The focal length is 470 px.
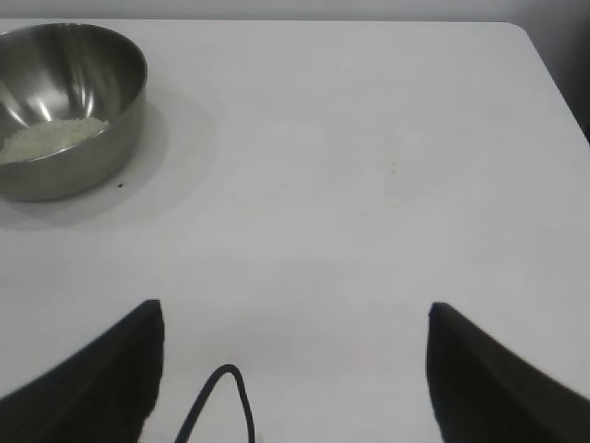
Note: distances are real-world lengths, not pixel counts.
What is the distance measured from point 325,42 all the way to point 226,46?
0.126 meters

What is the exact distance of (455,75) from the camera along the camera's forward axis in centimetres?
56.0

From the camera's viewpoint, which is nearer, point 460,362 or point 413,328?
point 460,362

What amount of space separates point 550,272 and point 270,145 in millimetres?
274

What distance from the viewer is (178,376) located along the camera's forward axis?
1.057 feet

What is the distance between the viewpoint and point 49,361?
328 mm

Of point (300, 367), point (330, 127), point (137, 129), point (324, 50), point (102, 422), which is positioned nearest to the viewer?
point (102, 422)

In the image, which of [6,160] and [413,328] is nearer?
[413,328]

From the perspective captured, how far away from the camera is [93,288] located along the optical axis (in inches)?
14.45

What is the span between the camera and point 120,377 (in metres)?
0.094

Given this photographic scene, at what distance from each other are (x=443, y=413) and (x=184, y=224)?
32.9 cm

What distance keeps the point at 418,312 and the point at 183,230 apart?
203 mm

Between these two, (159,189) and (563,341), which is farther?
(159,189)

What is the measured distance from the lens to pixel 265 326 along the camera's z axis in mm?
346

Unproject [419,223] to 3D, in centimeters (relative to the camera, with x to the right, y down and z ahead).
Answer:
(10.6, 1.1, 41.1)

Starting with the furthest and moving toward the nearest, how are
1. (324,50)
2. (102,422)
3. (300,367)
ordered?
1. (324,50)
2. (300,367)
3. (102,422)

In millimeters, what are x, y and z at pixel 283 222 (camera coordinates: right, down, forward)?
(-13, 10, 410)

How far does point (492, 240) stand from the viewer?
1.310 ft

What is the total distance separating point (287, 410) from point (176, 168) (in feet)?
0.819

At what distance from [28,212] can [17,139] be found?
3.66 inches

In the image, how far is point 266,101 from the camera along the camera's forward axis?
525mm

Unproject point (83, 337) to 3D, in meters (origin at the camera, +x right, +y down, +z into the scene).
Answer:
(-0.153, 0.090, 0.341)

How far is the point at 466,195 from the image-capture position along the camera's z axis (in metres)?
0.433
